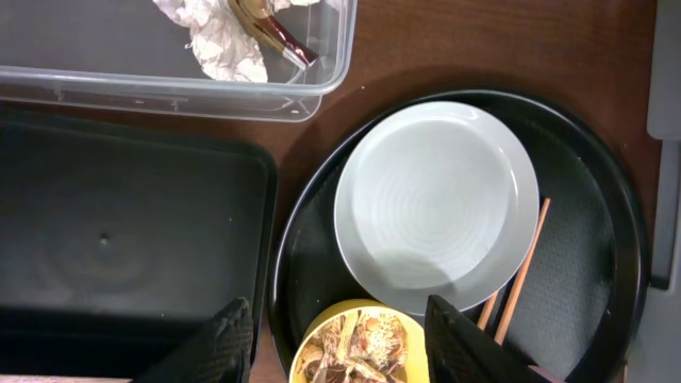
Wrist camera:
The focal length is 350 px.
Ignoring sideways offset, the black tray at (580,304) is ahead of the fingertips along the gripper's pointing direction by 0.195 meters.
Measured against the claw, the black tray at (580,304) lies right.
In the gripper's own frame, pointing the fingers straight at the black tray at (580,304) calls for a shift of 0.246 meters right and 0.186 meters down.
